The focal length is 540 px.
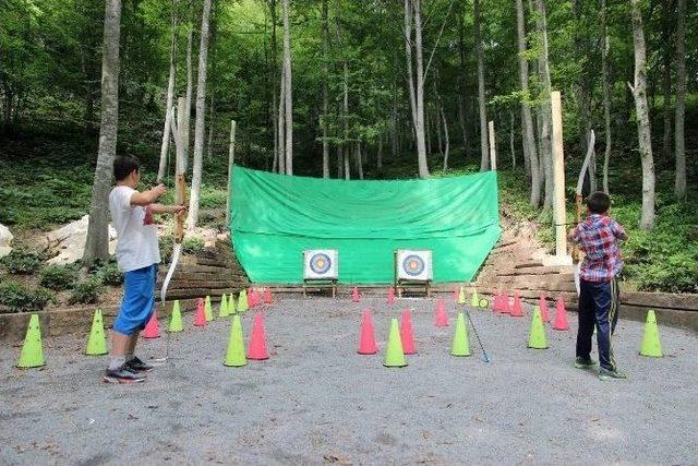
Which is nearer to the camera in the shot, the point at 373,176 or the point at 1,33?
the point at 1,33

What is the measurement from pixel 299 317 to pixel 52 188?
1191 centimetres

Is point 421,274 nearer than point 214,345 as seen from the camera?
No

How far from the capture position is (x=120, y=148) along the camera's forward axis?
24.4 metres

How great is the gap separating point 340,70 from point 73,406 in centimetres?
2441

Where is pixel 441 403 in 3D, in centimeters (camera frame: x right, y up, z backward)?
(65, -119, -379)

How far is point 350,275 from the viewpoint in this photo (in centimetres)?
1419

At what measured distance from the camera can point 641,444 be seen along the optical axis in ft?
9.89

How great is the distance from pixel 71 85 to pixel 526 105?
806 inches

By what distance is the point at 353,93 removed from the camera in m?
27.0

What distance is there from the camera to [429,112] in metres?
39.2

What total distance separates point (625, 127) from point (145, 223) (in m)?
27.1

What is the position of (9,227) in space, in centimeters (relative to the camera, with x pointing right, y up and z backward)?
(-718, 12, -1145)

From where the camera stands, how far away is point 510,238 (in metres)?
14.5

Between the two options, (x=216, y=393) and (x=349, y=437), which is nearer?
(x=349, y=437)

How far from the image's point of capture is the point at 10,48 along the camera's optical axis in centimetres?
2155

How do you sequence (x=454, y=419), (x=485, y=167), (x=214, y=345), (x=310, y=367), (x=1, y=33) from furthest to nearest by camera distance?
(x=485, y=167) → (x=1, y=33) → (x=214, y=345) → (x=310, y=367) → (x=454, y=419)

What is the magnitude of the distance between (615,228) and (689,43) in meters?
19.1

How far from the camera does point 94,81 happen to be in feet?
72.6

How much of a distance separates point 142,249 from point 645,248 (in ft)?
29.3

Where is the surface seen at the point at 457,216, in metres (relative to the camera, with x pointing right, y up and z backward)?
(2.95, 0.44, -14.73)

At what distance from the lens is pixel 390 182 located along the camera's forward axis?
15.1 meters

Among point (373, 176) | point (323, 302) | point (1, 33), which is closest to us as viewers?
point (323, 302)
